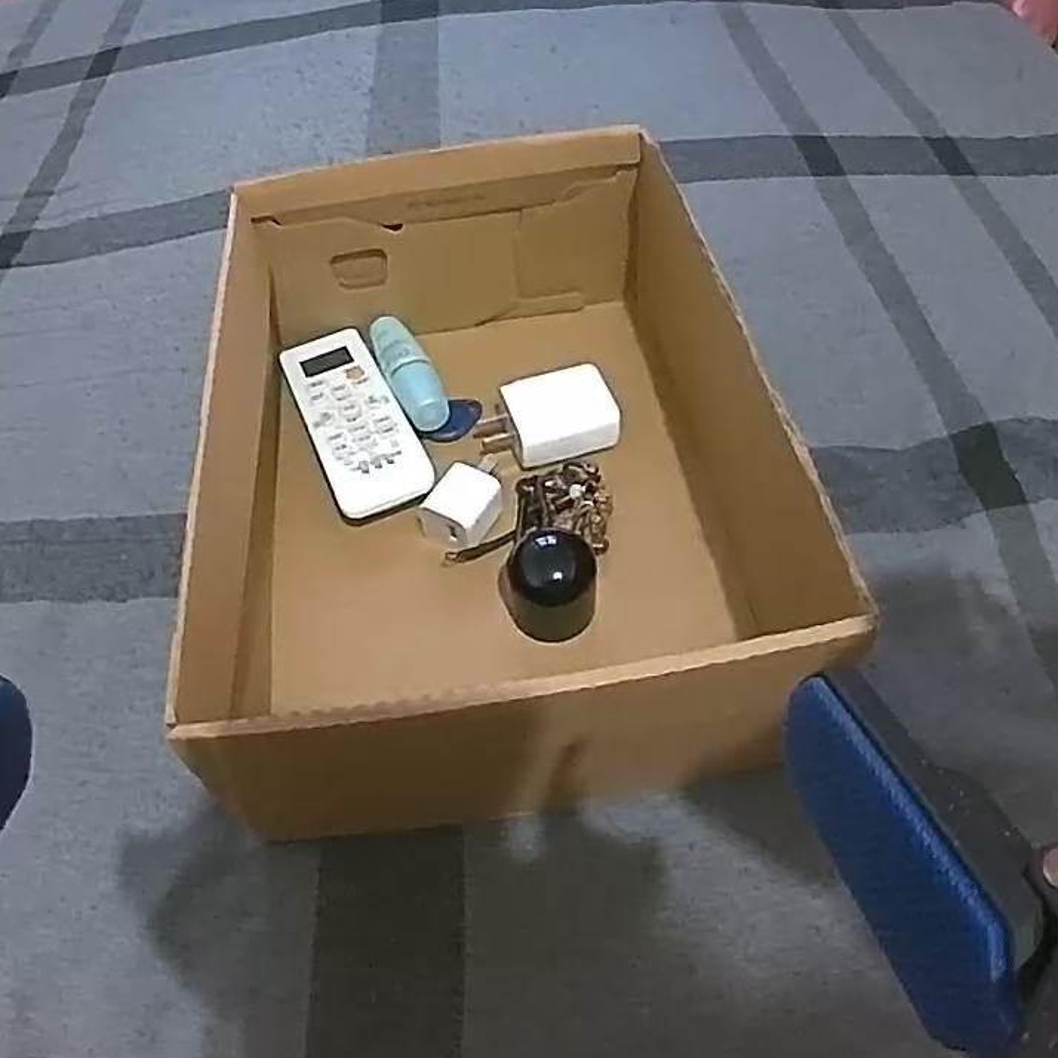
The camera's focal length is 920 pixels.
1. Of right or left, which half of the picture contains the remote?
left
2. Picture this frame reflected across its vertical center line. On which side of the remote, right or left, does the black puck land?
left
